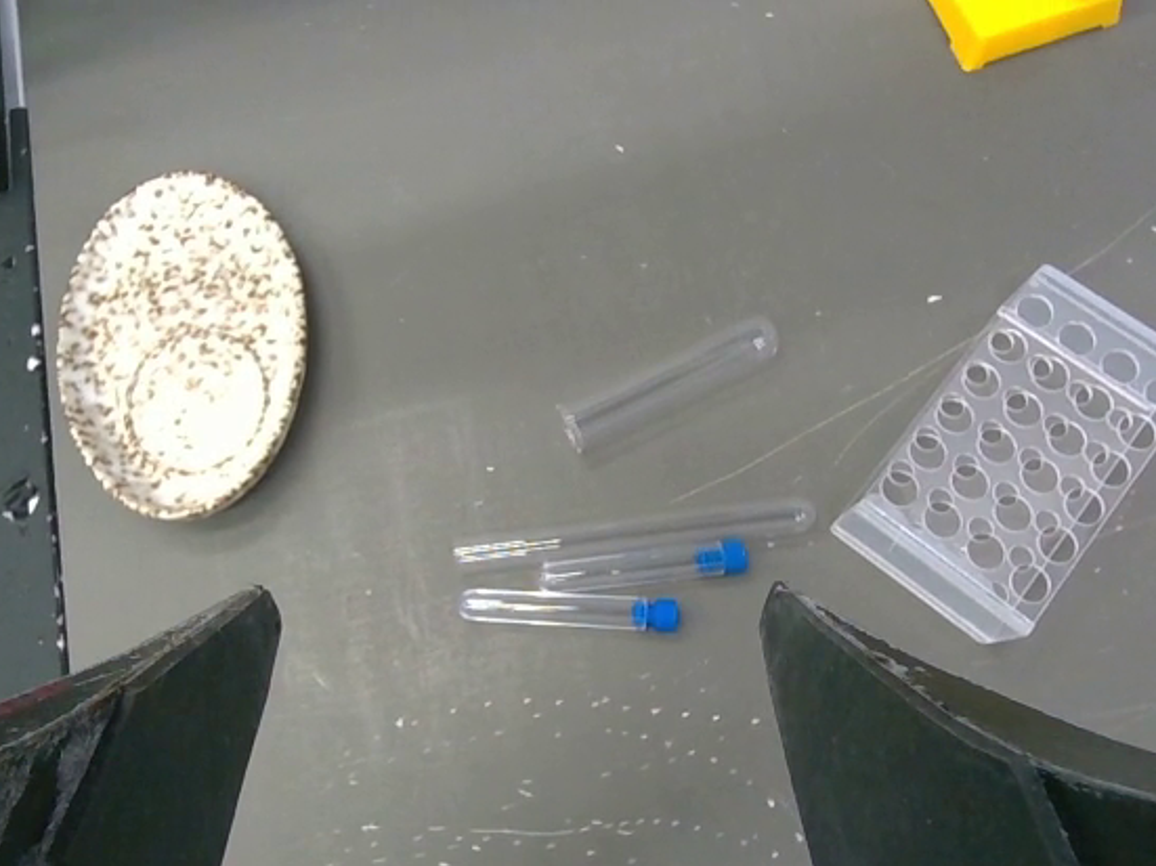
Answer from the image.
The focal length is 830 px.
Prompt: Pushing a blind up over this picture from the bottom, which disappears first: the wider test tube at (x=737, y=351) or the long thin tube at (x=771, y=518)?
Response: the long thin tube

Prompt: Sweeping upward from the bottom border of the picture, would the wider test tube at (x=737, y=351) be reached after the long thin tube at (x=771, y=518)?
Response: yes

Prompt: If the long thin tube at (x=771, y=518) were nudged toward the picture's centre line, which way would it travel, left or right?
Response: left

